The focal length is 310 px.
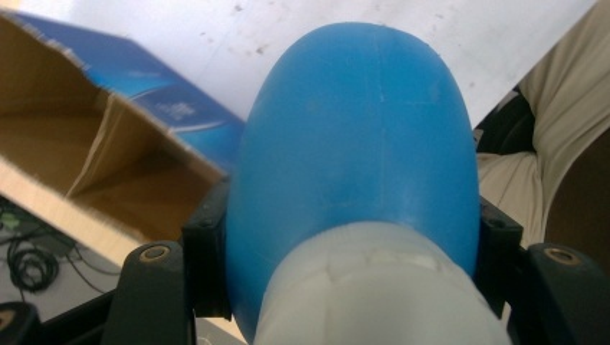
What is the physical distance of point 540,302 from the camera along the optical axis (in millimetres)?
60

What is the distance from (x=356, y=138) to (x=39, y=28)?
0.904ft

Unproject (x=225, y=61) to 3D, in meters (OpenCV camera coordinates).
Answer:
(-0.096, -0.133, 0.370)

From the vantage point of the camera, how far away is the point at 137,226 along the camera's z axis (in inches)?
10.65

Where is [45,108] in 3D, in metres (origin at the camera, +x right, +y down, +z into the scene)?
(-0.260, -0.064, 0.309)

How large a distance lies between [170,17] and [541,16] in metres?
0.42

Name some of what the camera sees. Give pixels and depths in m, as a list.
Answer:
- pale cap (374, 288): 0.047 m

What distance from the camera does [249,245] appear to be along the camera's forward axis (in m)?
0.07

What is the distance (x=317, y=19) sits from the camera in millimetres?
352

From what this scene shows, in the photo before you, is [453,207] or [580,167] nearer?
[453,207]

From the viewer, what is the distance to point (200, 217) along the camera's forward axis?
0.258ft

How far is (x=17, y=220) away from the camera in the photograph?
4.040 feet

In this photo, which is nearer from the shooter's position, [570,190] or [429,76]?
[429,76]

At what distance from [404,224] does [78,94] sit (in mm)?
402

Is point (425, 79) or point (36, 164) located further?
point (36, 164)

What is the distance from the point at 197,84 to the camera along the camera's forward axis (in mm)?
379

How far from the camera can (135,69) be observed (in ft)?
0.94

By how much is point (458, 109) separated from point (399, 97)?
0.02 metres
